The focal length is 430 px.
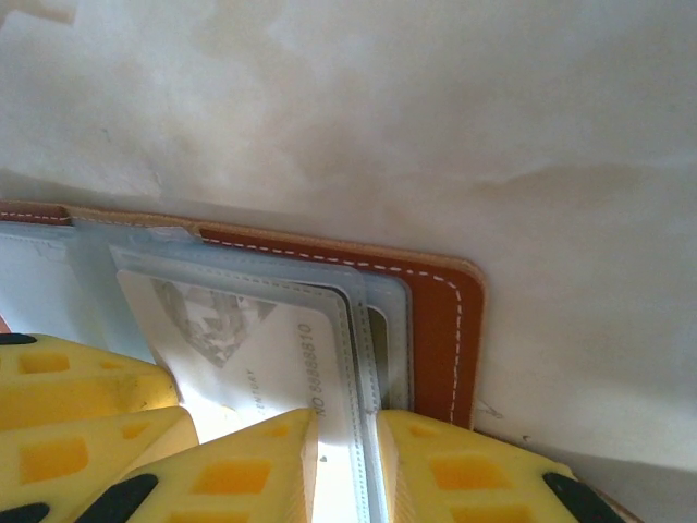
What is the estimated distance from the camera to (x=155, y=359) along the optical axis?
0.11 meters

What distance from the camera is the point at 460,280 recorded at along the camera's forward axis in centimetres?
7.1

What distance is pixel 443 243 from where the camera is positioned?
7.0 cm

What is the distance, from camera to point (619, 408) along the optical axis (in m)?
0.07

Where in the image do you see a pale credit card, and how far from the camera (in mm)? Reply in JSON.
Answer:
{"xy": [251, 349], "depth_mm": 94}

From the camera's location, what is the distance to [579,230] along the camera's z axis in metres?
0.06

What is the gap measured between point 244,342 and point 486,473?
0.178ft

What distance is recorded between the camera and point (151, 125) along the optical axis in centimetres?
8.4

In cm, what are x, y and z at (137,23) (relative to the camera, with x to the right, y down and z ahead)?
(-3.7, -4.2, 7.3)

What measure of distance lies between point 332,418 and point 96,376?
57mm

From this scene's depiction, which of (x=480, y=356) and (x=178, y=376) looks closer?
(x=480, y=356)

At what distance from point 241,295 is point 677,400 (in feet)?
0.26

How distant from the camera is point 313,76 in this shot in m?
0.07

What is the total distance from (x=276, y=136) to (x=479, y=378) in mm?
58

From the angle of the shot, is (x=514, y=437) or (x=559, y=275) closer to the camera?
(x=559, y=275)

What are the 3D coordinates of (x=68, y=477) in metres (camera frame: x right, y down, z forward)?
(-0.047, 0.035, 0.071)

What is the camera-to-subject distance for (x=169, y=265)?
92 mm

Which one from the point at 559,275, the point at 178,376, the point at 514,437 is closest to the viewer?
the point at 559,275
